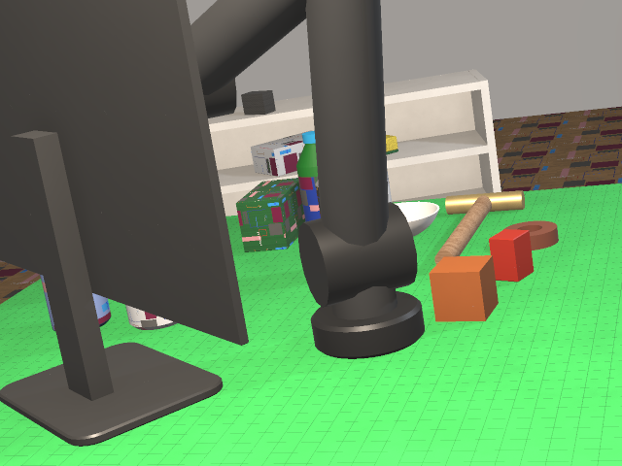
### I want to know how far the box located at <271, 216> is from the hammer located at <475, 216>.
0.29 metres

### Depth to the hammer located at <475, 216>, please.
That's 1.55 metres.

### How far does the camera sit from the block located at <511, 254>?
Estimated at 1.32 metres.

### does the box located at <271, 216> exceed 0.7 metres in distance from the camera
Yes

